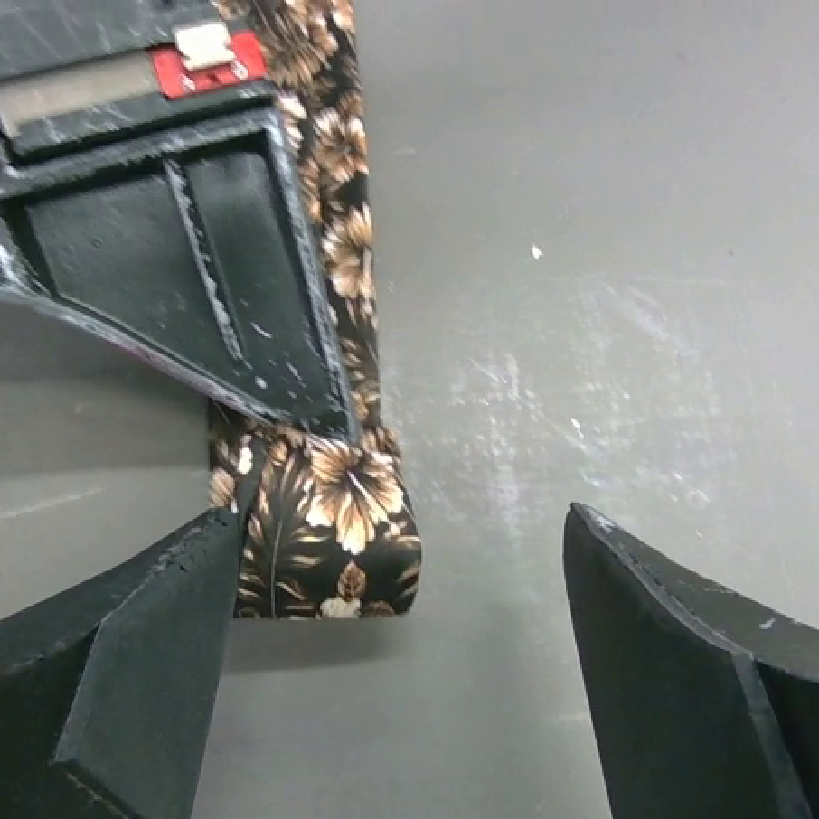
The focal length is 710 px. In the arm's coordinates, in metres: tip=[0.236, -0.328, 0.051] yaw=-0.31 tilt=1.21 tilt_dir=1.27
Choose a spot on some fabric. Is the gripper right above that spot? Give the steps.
Fabric: at (335, 543)
Going straight down, the gripper lands at: (401, 535)
Offset right in the picture ~ -0.015 m
Offset up in the picture ~ -0.003 m
Picture right, in the arm's axes = (cos(yaw), sin(yaw)) = (cos(-0.31), sin(-0.31)) = (0.952, -0.305)
Picture up, in the arm's axes = (-sin(yaw), cos(yaw)) = (0.305, 0.952)
Move = offset right * picture right + offset up * picture up = -0.015 * (0.952, -0.305) + (-0.003) * (0.305, 0.952) = (-0.015, 0.002) m
Target = tip + move = (0.236, -0.328) + (-0.015, 0.002) = (0.221, -0.326) m
Distance to move = sqrt((-0.015)**2 + 0.002**2) = 0.015 m
Lined up (within 0.02 m)? 0.015 < 0.02, so yes
